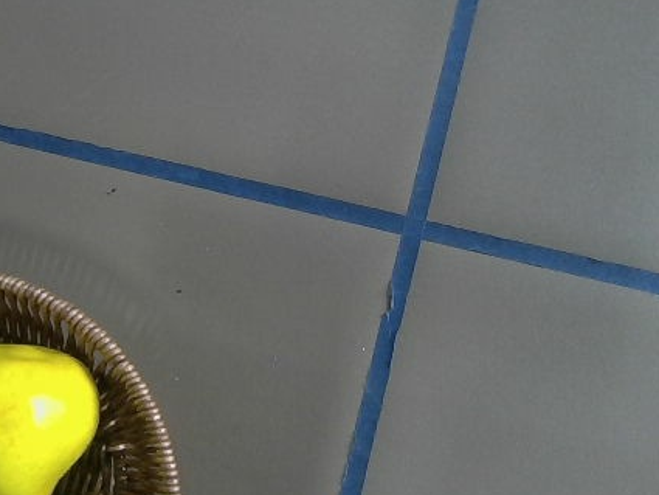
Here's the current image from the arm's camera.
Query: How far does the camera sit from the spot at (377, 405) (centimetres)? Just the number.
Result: 36.0
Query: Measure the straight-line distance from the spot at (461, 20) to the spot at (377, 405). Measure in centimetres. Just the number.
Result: 20.0
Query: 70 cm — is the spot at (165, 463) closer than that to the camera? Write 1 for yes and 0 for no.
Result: 1
